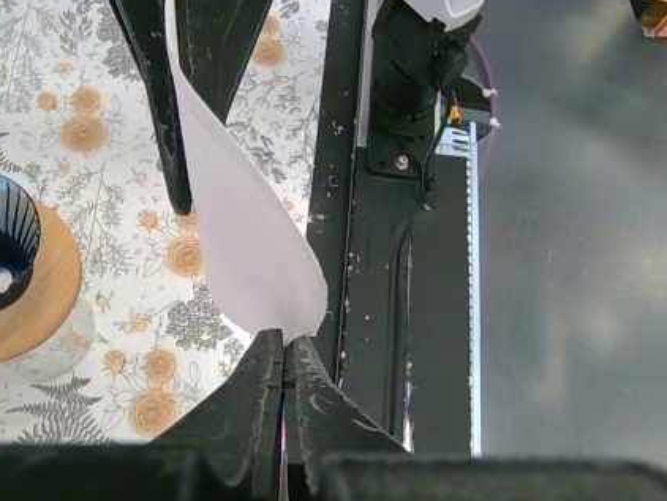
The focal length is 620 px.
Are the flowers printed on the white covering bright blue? No, they're orange.
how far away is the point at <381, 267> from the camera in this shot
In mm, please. about 600 mm
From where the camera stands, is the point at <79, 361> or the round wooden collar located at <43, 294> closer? the round wooden collar located at <43, 294>
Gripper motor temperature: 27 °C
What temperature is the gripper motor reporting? The gripper motor is reporting 27 °C.
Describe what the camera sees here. Black gripper jaws at the bottom of the view meet at the edge of a pale pink, teardrop-shaped item, and another pair of dark fingers is near its top. On the left is a white covering printed with orange flowers and grey plants, with a dark ribbed glass-like object and a round wooden piece on it. On the right are a black rail with part of a robot mounted on it, a ruler-like strip and a grey floor.
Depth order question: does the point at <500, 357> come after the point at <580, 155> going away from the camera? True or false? false
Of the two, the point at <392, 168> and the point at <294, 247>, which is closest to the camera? the point at <294, 247>
